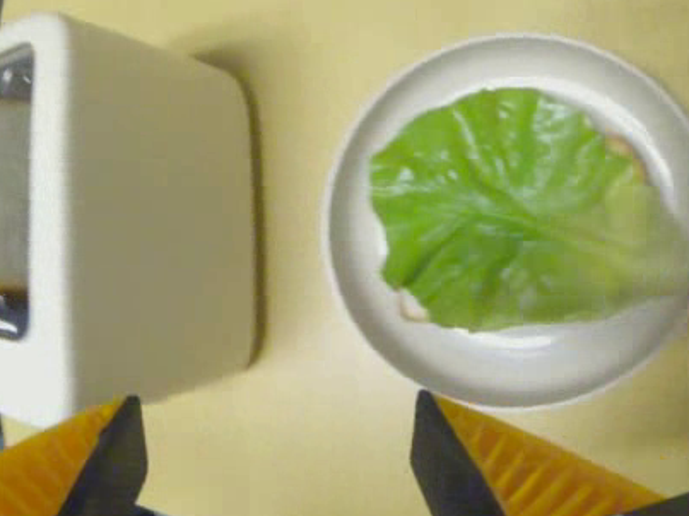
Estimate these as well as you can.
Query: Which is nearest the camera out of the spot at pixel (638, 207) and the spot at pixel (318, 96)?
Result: The spot at pixel (638, 207) is nearer.
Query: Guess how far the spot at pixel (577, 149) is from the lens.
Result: It's 0.263 m away.
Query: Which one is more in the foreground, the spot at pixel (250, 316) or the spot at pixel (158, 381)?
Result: The spot at pixel (158, 381) is in front.
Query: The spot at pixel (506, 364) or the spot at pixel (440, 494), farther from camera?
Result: The spot at pixel (506, 364) sits farther back.
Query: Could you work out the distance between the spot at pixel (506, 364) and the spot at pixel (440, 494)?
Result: approx 0.186 m
